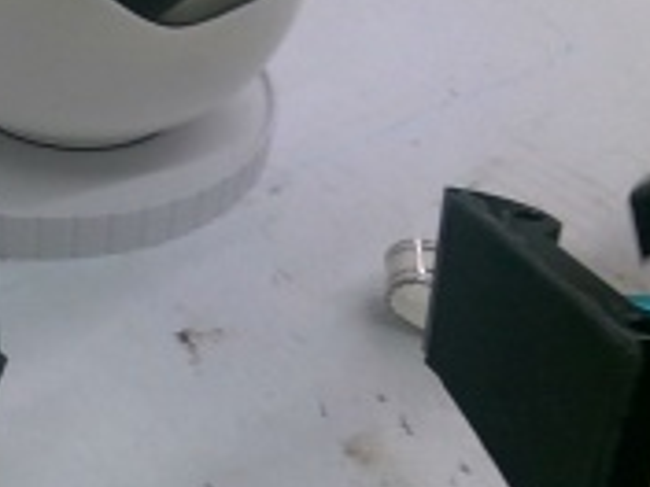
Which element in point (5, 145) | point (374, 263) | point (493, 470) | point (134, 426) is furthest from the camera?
point (374, 263)

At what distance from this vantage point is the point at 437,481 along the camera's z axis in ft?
0.65

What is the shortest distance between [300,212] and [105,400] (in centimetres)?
10.1

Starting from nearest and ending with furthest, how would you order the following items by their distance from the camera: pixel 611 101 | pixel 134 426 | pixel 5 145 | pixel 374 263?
pixel 134 426 → pixel 5 145 → pixel 374 263 → pixel 611 101

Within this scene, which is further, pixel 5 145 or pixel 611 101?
pixel 611 101

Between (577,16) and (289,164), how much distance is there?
0.24 metres

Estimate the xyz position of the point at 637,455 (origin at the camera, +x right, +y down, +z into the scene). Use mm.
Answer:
(28, 20, 82)

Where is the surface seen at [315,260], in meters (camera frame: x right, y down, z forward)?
(-0.004, 0.005, 0.247)

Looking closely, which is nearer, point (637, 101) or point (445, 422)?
point (445, 422)

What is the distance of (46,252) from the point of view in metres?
0.21

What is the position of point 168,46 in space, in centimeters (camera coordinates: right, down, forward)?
(-3.9, -4.9, 19.5)

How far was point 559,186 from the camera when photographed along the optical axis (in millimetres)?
317

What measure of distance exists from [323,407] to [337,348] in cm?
2.1

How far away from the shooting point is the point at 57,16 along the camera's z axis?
0.18m

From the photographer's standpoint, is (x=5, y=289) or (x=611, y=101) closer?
(x=5, y=289)

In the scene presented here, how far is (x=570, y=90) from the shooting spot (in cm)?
38.1

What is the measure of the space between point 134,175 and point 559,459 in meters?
0.17

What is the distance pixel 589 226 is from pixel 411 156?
0.06m

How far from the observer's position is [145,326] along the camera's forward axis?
208 millimetres

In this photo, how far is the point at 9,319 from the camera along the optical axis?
0.20 meters

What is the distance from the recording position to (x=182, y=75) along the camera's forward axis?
206mm

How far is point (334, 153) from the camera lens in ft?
0.97

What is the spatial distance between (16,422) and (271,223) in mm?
107
